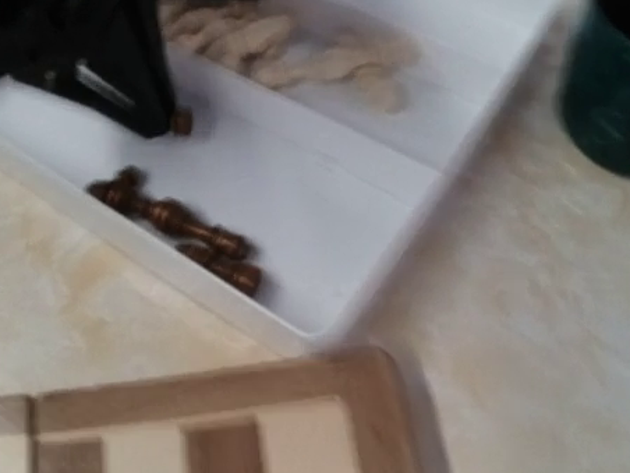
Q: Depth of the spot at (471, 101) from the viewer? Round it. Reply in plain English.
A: The spot at (471, 101) appears at a camera distance of 38 cm.
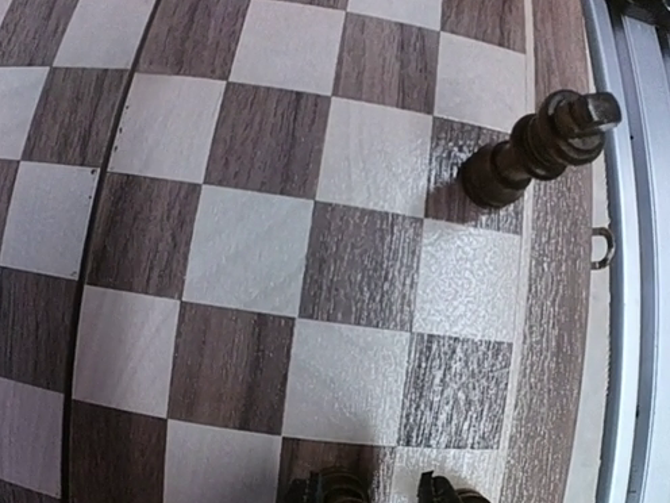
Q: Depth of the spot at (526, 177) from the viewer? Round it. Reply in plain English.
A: The spot at (526, 177) appears at a camera distance of 11 cm.
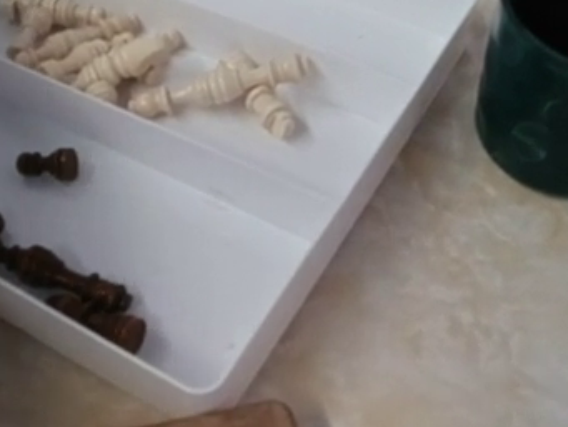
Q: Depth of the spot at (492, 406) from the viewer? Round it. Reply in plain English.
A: The spot at (492, 406) appears at a camera distance of 33 cm.
